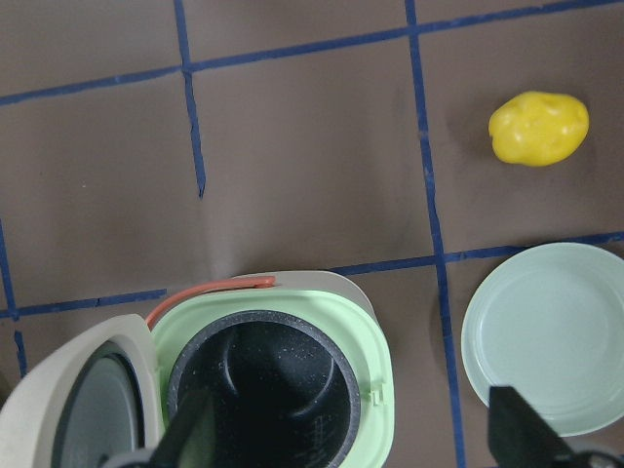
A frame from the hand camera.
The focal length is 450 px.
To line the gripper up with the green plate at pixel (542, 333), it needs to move 226 millimeters to the right.
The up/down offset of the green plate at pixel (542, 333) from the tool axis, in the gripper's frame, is 81 millimeters down.
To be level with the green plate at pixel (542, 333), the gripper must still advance 307 millimeters.
